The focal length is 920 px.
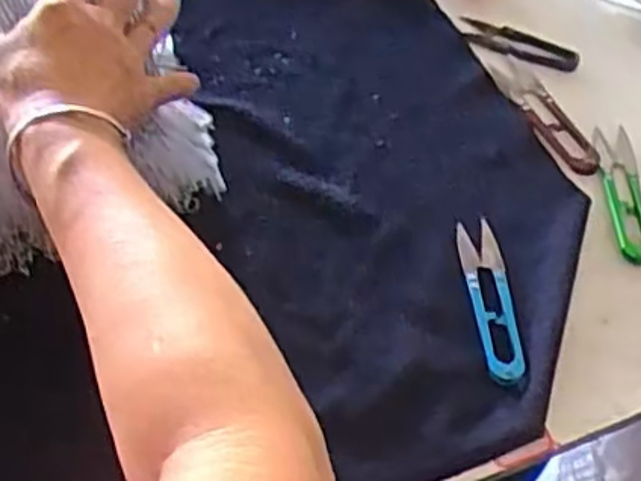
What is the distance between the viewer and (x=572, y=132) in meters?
0.677

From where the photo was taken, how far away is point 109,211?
0.387m

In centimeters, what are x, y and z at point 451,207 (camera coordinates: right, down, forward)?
(9.0, -2.2, 63.1)

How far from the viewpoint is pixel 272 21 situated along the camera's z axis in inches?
29.43

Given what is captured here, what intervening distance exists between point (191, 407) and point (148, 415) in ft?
0.066

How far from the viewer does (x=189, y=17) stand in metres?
0.713

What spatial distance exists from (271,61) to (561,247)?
0.269 metres

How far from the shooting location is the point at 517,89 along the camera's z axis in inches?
27.98

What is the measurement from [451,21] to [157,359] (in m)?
0.519

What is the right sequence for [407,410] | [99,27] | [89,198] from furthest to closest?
[407,410] > [99,27] > [89,198]

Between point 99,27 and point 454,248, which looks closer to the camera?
point 99,27

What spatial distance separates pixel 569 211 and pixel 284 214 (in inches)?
7.72

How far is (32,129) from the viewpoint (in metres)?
0.428

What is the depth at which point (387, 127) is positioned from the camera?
2.219 feet

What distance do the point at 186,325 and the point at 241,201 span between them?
322mm

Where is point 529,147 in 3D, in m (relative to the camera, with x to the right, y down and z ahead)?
(0.153, -0.068, 0.674)

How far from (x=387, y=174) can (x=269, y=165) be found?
8.5 cm

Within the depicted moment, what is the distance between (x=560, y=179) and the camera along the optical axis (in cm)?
65.2

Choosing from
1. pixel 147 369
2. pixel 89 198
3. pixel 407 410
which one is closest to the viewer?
pixel 147 369

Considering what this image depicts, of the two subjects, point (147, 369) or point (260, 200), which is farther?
point (260, 200)

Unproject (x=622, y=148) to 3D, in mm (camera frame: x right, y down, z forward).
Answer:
(221, -67, 679)

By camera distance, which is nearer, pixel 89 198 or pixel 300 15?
pixel 89 198

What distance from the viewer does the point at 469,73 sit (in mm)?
720
